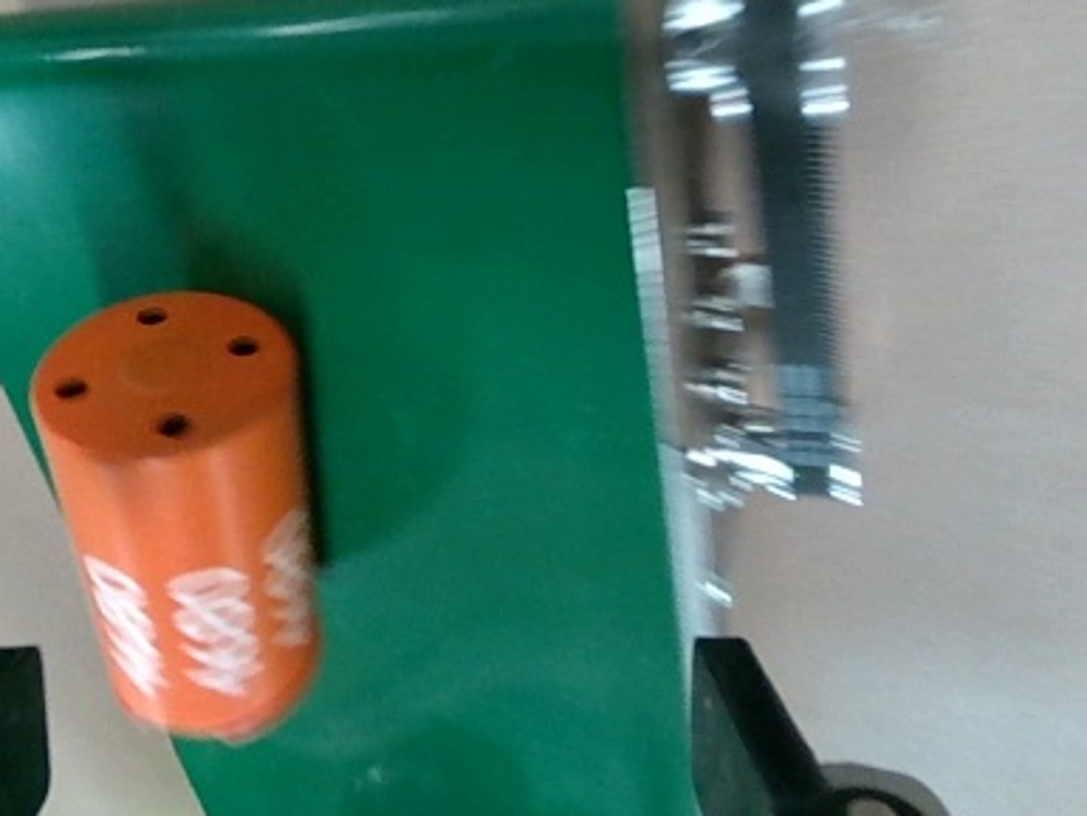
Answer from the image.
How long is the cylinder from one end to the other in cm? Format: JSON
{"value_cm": 8.5}
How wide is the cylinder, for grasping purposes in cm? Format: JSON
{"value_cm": 4.3}
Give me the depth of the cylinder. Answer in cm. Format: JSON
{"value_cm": 18.2}
